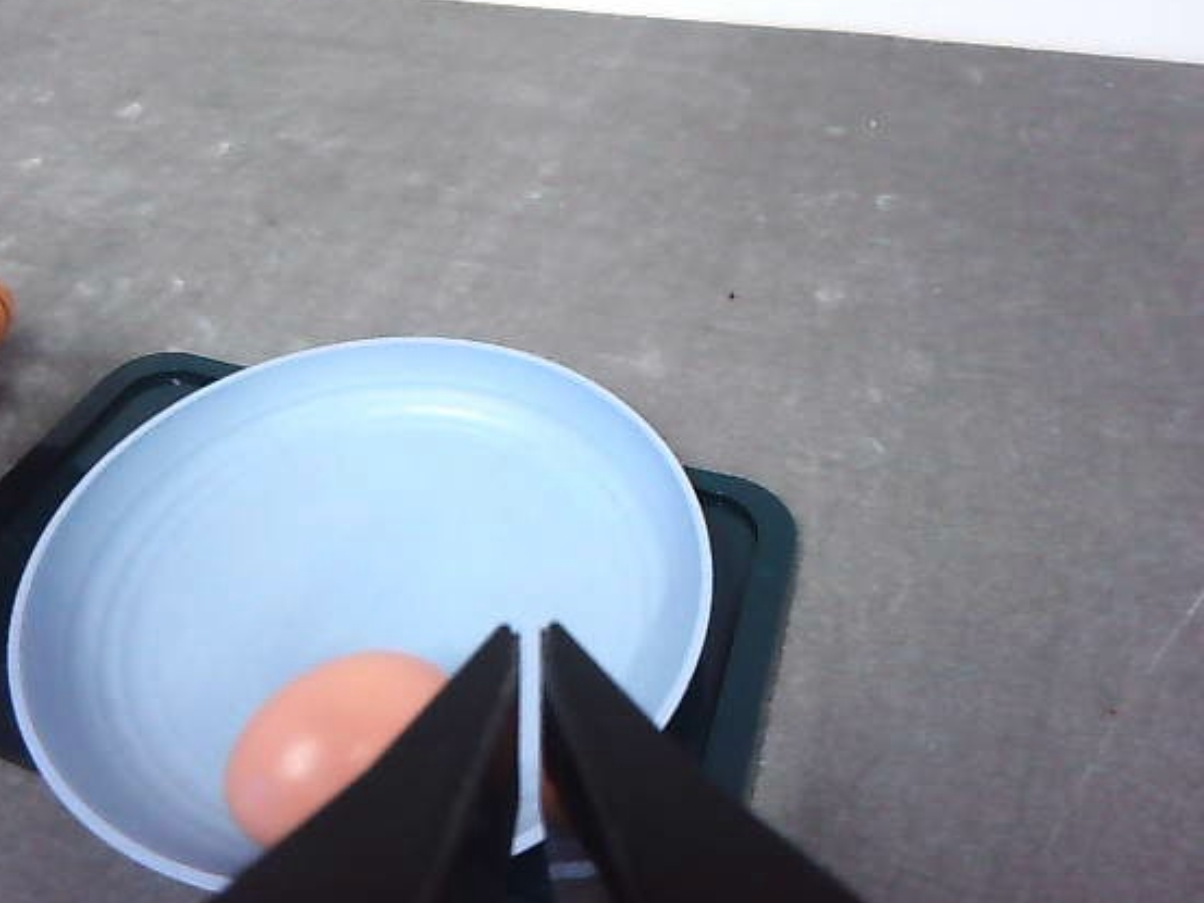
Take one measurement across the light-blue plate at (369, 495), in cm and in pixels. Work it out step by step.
Physical size: about 19.3 cm
Edges: (9, 649), (707, 562)
Apparent size = sqrt((707 - 9)^2 + (649 - 562)^2) = 703 px
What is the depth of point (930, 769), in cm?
26.7
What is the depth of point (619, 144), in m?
0.518
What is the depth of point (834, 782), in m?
0.265
